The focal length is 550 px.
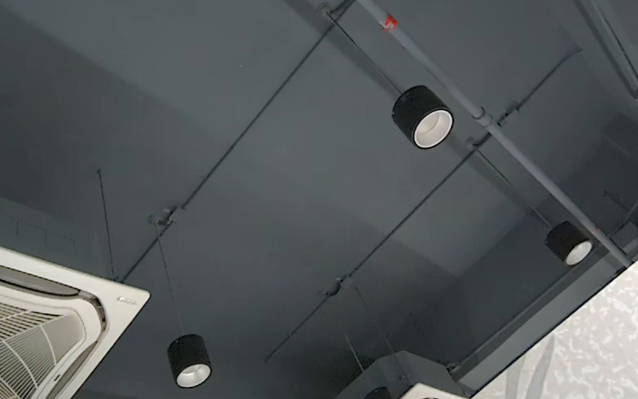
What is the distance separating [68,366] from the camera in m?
2.124

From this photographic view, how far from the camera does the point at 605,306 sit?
0.710 m

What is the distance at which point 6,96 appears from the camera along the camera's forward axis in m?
2.245

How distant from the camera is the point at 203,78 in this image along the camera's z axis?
2589mm

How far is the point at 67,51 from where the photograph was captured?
2.238m

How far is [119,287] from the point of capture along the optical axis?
203.6 cm
